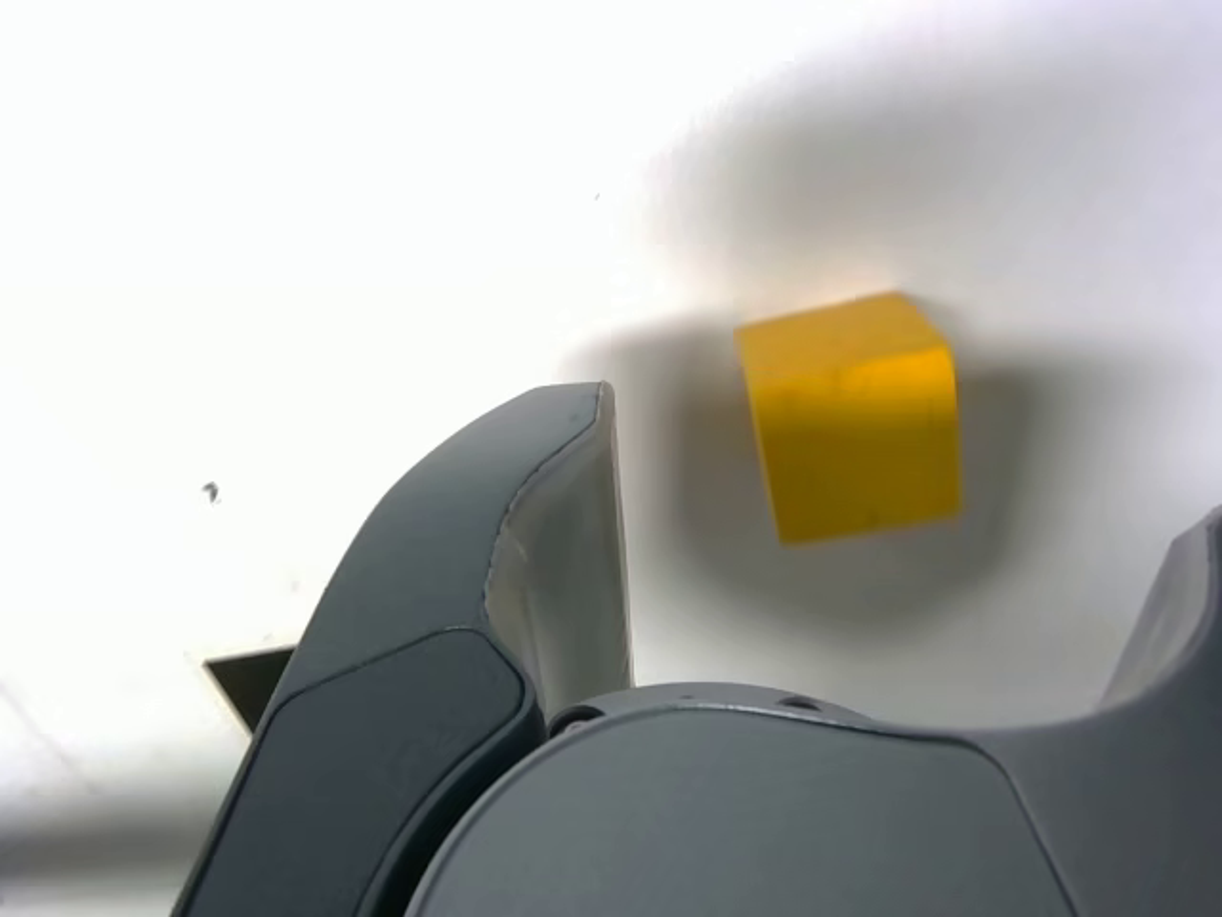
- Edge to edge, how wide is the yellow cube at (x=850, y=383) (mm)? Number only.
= 41
